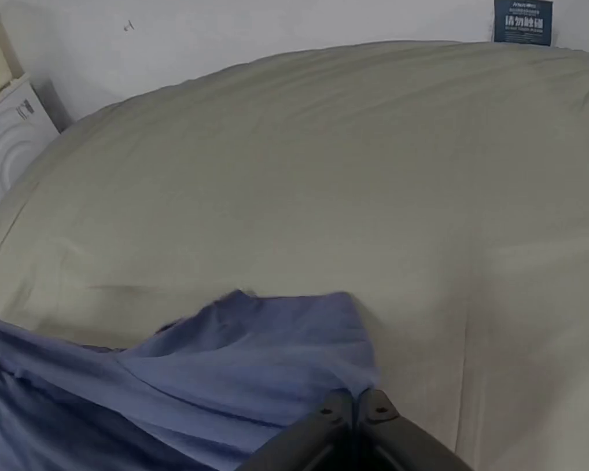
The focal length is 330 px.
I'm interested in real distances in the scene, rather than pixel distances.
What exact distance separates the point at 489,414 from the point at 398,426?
16.5 centimetres

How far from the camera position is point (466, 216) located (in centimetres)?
29.6

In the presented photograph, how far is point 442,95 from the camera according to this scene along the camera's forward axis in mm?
470

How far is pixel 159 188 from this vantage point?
51.5 centimetres

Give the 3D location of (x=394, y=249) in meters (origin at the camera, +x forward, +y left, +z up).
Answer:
(0.298, -0.093, -0.013)

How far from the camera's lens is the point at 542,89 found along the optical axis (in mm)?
416

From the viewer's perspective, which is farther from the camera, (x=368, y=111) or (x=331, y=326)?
(x=368, y=111)

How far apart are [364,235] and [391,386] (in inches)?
5.98

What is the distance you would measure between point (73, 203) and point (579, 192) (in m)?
0.864

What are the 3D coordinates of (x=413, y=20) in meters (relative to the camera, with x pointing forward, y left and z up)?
(0.766, -0.306, 0.620)

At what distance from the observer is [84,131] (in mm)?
1035

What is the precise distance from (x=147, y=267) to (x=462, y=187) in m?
0.384

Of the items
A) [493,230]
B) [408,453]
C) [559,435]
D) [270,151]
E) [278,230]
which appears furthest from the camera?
[270,151]

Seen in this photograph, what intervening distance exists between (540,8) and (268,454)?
1.090 meters

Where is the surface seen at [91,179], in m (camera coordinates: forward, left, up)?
(0.664, 0.465, 0.129)

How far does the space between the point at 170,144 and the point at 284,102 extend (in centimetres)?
23.9

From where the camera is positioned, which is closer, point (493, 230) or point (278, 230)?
point (493, 230)

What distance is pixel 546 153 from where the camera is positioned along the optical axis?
31.5 centimetres

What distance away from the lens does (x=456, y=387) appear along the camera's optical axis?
20.1cm

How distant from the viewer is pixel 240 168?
47.2 centimetres

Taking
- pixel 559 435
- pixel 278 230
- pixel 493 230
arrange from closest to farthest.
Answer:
pixel 559 435 → pixel 493 230 → pixel 278 230

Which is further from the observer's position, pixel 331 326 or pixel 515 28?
pixel 515 28

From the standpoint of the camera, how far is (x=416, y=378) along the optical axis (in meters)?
0.216
